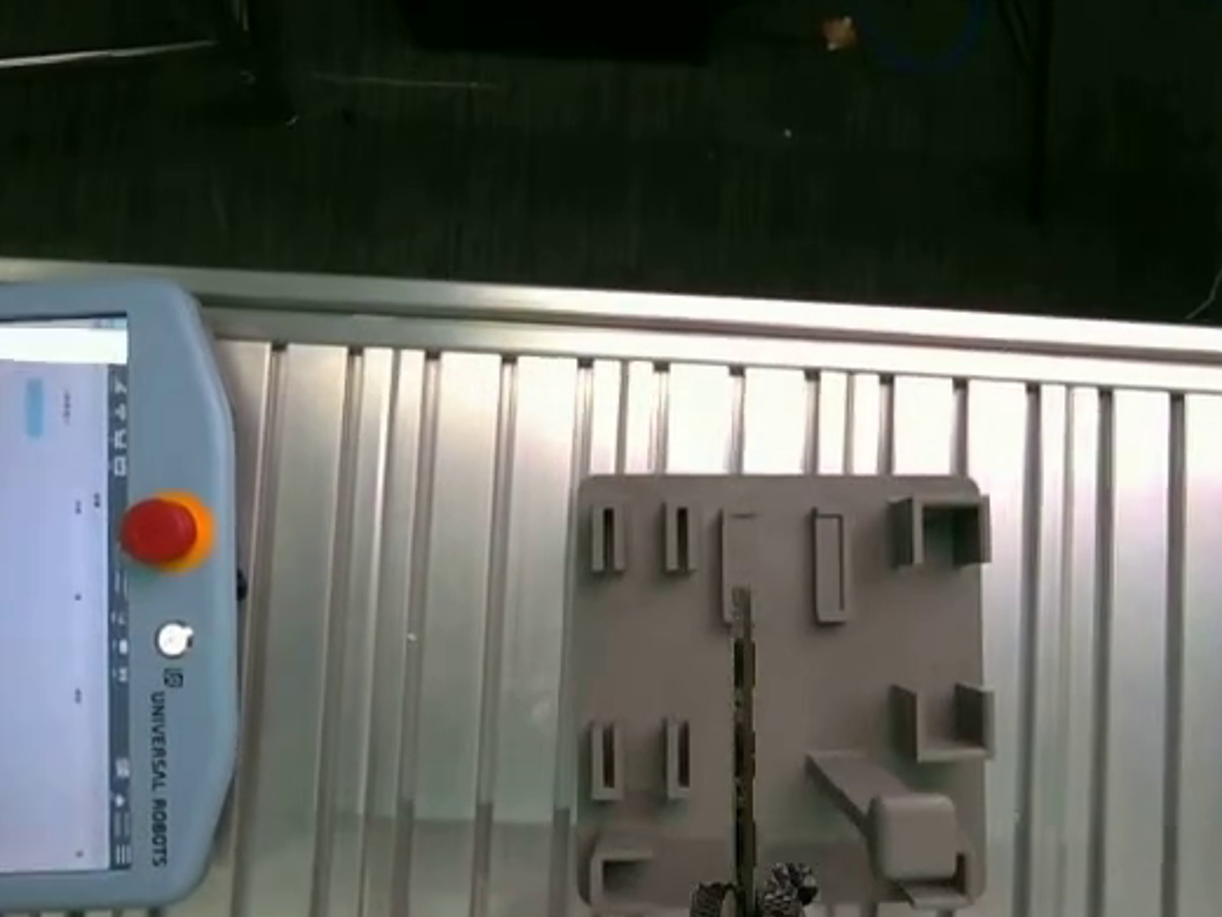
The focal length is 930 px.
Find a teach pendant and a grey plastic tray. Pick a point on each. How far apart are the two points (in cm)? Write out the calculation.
Teach pendant: pixel (55, 596), depth ≈ 43.2 cm
Grey plastic tray: pixel (878, 606), depth ≈ 47.7 cm
Gap in the image plane ≈ 39.5 cm
Depth gap = 47.7 − 43.2 = 4.5 cm
Distance = √(gap in the image plane² + depth gap²) = √(39.5² + 4.5²) = 39.8 cm
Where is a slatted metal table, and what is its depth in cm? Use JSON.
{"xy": [1204, 669], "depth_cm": 49.1}
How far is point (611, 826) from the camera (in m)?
0.466
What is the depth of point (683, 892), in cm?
46.5
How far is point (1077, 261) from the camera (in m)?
1.338
